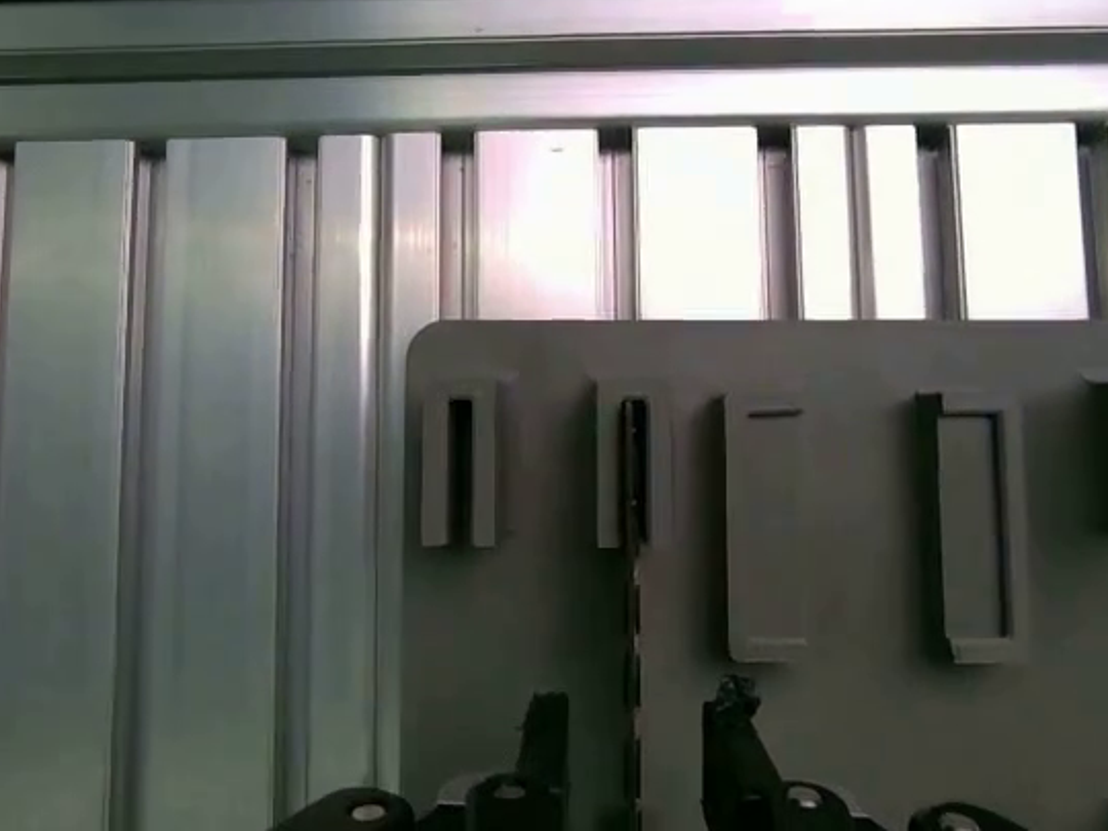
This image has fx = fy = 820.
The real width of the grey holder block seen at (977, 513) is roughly 2 centimeters.
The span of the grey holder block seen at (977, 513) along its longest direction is 6 centimeters.
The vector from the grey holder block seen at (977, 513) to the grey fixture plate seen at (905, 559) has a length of 2 centimeters.
